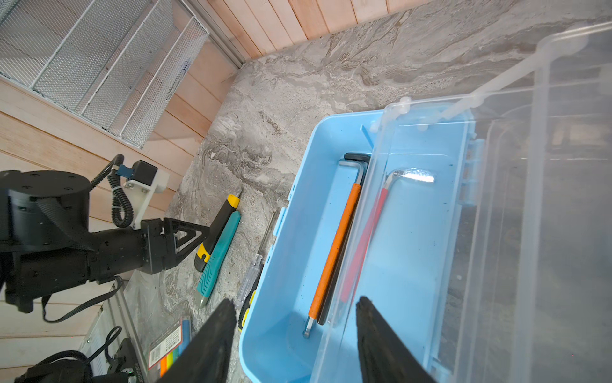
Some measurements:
To reach the yellow-and-black handle at x=230, y=204, the tool kit at x=426, y=232 would have to move horizontally in the image, toward the left.
If the robot picked up the tool kit at x=426, y=232, it would carry it to the teal cutter at x=211, y=270 by moving it to the left in the frame.
Pushing the tool kit at x=426, y=232 to the yellow-and-black handle at x=230, y=204 moves it, in depth from the camera, farther
Pushing the tool kit at x=426, y=232 to the teal cutter at x=211, y=270 moves it, in depth from the camera, farther
